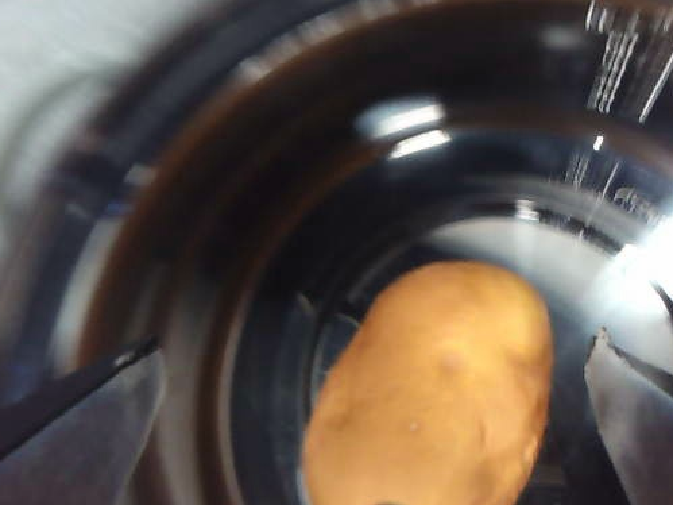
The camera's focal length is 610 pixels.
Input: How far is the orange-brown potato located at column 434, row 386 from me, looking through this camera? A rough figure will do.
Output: Roughly 15 centimeters from the viewpoint.
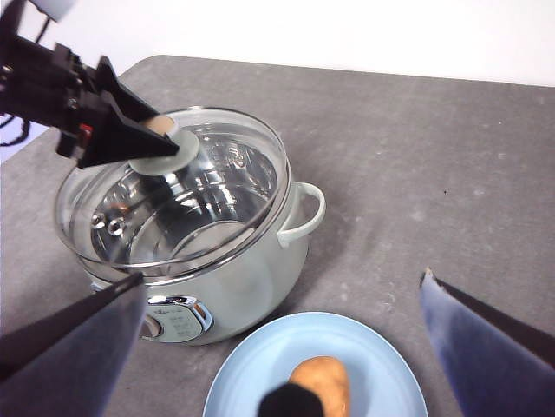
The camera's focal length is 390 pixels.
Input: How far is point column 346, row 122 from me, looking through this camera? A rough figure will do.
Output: Roughly 67 centimeters from the viewpoint.
